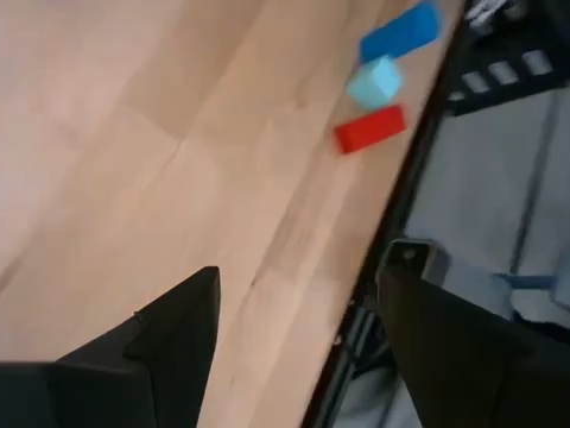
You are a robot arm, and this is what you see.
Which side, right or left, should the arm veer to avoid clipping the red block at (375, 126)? left
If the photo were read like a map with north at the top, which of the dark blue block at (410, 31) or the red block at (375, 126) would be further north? the dark blue block
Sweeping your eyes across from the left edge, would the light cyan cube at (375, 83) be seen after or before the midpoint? after
